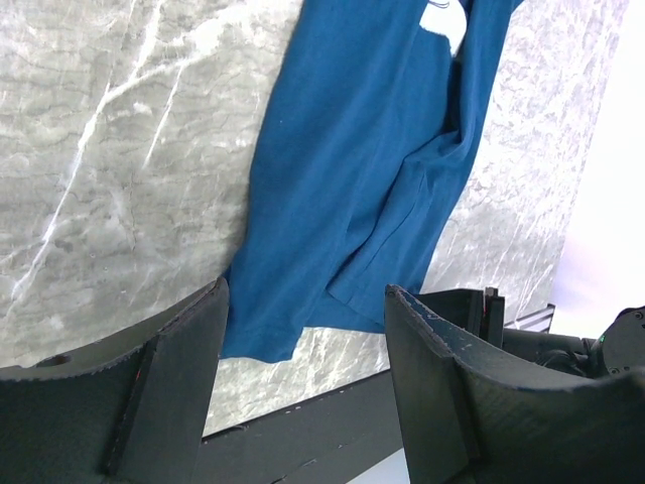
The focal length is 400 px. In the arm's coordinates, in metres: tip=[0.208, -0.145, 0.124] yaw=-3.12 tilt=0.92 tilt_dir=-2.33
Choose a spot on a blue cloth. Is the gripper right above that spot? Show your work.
Blue cloth: pixel (370, 135)
Where the gripper would land: (179, 233)
Gap right in the picture ≈ 0.144 m
Gap up in the picture ≈ 0.056 m
Picture right, in the arm's axes = (cos(yaw), sin(yaw)) = (cos(-3.12), sin(-3.12)) = (-1.000, -0.022)
Picture up, in the arm's axes = (-sin(yaw), cos(yaw)) = (0.022, -1.000)
Move = gap right * picture right + gap up * picture up = 0.144 * (-1.000, -0.022) + 0.056 * (0.022, -1.000) = (-0.143, -0.059) m
New position = tip + move = (0.208, -0.145) + (-0.143, -0.059) = (0.065, -0.204) m
Length of the move = sqrt((-0.143)^2 + (-0.059)^2) = 0.155 m
Lined up (within 0.02 m)? 0.155 >= 0.02, so no
